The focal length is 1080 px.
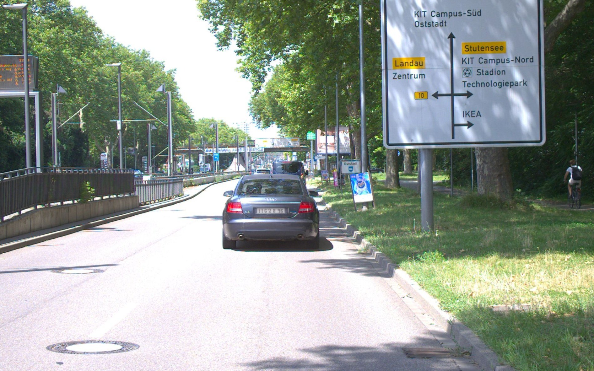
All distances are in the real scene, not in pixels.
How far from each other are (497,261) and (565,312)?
5.60m

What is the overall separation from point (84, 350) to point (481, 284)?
521 cm

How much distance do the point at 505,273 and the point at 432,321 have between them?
2698 millimetres

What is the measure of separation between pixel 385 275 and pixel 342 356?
6908 millimetres

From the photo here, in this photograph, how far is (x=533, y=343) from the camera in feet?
27.4

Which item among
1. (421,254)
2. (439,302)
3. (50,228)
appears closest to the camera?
(439,302)

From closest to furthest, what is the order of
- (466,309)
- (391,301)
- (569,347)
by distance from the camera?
(569,347) → (466,309) → (391,301)

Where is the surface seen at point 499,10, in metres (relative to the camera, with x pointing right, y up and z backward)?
(4.08, 3.51, -21.75)

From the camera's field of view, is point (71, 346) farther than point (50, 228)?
No

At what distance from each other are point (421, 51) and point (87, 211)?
10.7m

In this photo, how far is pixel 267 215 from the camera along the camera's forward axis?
19.1 meters

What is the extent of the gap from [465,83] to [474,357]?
13.6 meters

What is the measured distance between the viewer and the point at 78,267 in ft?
55.0

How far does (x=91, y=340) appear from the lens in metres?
9.64

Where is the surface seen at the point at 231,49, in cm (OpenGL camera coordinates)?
(-458, 954, -7574)

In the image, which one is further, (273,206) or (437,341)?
(273,206)

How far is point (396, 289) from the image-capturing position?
1380 centimetres

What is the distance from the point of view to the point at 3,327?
34.4 feet

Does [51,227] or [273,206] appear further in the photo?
[51,227]

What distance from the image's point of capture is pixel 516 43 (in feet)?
71.2

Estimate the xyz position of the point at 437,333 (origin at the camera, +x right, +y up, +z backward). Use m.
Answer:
(1.34, -1.40, -10.27)

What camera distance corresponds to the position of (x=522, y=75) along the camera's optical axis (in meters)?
21.7

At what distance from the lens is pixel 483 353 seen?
8596mm
